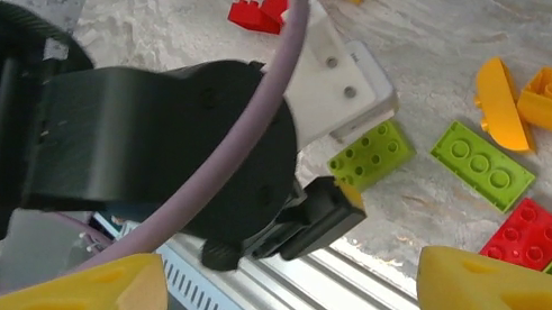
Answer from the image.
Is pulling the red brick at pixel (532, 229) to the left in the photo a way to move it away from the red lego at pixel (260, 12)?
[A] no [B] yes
A
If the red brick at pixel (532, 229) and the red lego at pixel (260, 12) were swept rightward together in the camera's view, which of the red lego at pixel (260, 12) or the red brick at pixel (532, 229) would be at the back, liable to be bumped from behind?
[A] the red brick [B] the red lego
B
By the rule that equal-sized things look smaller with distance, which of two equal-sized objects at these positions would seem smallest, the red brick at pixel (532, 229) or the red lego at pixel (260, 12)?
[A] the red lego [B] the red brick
A
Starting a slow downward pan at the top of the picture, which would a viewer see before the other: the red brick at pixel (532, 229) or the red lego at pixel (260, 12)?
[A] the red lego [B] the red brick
A
